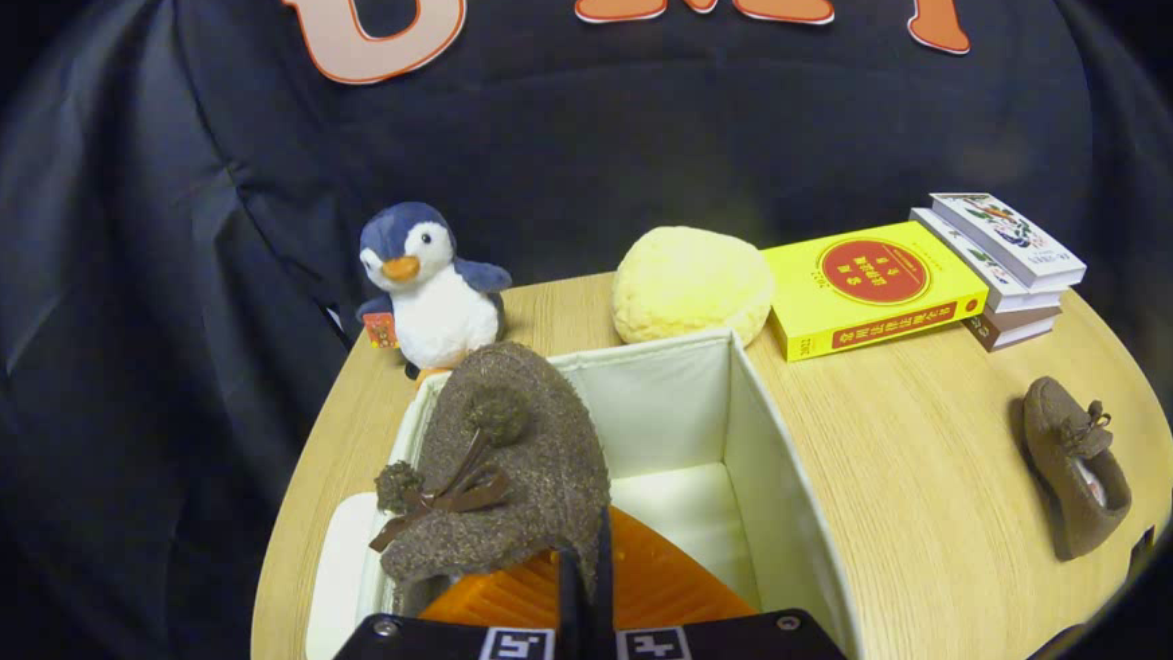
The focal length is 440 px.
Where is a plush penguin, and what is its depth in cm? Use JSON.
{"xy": [426, 291], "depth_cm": 42.3}
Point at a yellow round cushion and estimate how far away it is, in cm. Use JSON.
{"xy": [692, 282], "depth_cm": 38.2}
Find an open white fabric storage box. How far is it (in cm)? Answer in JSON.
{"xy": [763, 463], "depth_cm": 20.8}
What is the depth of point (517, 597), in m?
0.088
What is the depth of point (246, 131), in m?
0.493
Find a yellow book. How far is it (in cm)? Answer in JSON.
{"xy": [872, 291], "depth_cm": 41.4}
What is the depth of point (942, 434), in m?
0.305
